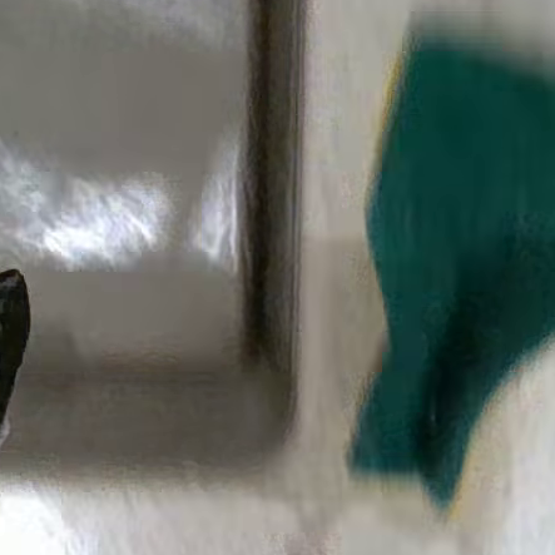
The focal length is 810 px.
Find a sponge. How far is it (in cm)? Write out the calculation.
Pixel: (501, 253)
Endpoints: (420, 482), (551, 63)
Span in pixels = sqrt((551 - 420)^2 + (482 - 63)^2) = 439 px
Physical span: about 10.5 cm
Distance from the camera = focal length * physical span / span in pixels = 810 * 10.5 / 439 = 19.4 cm
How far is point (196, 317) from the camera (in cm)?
20.6
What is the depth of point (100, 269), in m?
0.21
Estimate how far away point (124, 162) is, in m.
0.21
